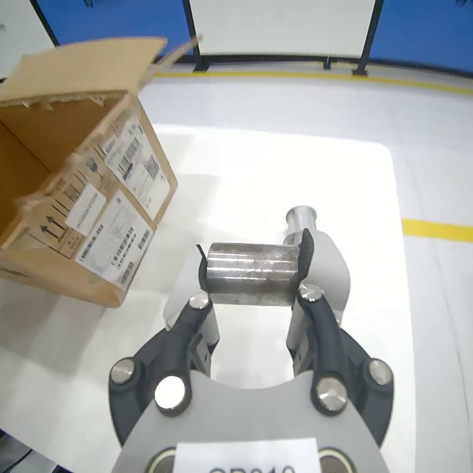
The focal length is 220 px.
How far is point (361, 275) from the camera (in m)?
0.297
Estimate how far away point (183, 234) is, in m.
0.344
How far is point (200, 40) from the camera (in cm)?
191.0
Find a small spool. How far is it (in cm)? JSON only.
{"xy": [302, 217], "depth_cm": 29.3}
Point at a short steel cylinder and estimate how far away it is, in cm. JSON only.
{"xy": [250, 279], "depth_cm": 11.1}
